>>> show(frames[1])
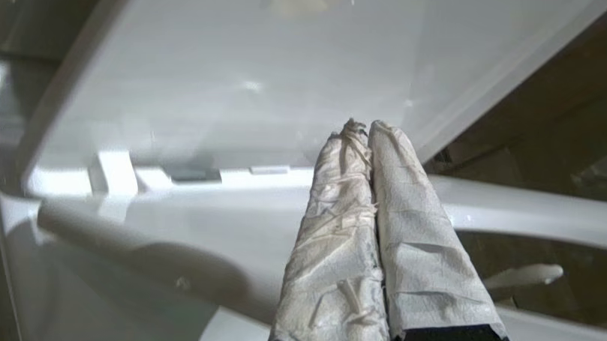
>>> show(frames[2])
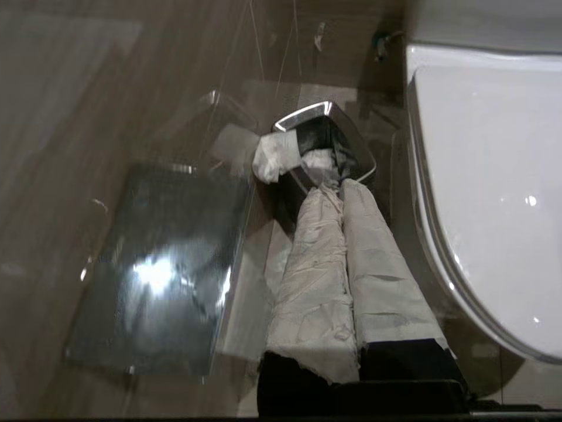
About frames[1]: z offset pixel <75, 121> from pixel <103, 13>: 1.9 inches
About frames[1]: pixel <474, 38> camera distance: 14.9 inches
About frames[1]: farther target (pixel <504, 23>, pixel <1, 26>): pixel <504, 23>
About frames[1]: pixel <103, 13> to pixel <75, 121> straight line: 2.9 inches
